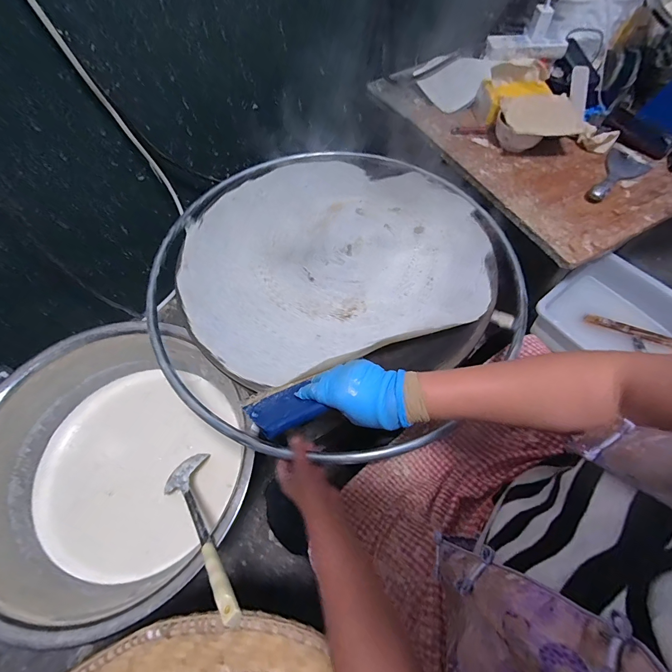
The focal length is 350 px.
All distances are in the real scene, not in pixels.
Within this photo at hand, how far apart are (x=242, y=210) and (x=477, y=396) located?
577 mm

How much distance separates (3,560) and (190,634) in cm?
38.2

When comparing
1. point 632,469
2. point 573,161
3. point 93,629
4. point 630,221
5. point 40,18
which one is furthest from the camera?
point 573,161

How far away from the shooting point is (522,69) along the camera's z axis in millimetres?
774

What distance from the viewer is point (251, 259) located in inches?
25.37

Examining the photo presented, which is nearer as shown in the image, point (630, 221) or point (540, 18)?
point (630, 221)

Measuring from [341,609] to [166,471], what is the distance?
1.788ft

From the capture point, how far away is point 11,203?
787mm

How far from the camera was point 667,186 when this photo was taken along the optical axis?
0.758 meters

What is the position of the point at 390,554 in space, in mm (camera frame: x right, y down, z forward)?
(74, 298, 472)

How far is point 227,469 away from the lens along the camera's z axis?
2.517 ft

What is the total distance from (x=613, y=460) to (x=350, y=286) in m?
0.440

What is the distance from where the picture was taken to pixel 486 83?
2.707 ft

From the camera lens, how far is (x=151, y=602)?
53.9cm

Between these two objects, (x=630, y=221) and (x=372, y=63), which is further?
(x=372, y=63)

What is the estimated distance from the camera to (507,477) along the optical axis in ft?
1.676

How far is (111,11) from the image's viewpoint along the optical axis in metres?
0.651

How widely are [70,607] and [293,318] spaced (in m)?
0.603

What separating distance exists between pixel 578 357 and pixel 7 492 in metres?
1.000

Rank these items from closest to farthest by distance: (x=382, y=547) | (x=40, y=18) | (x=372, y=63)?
(x=382, y=547) < (x=40, y=18) < (x=372, y=63)

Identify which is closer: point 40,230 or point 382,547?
point 382,547

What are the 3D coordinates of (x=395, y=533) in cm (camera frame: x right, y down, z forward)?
(8.4, 28.2, 49.4)

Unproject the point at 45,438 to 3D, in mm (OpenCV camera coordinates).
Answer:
(-646, 228, 770)
